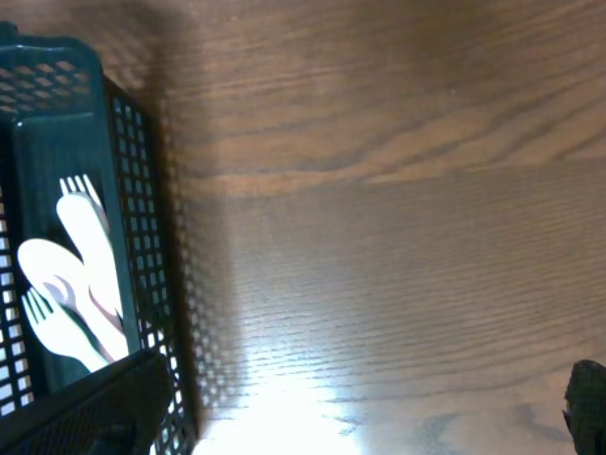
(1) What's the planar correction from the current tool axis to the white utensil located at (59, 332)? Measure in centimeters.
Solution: left 20.8 / down 10.8
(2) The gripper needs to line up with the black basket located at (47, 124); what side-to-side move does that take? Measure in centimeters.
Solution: left 23.3
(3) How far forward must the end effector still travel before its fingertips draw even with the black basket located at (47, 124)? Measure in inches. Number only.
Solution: 9.4
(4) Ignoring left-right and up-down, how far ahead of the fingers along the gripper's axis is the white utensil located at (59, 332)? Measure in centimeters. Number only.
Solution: 15.8
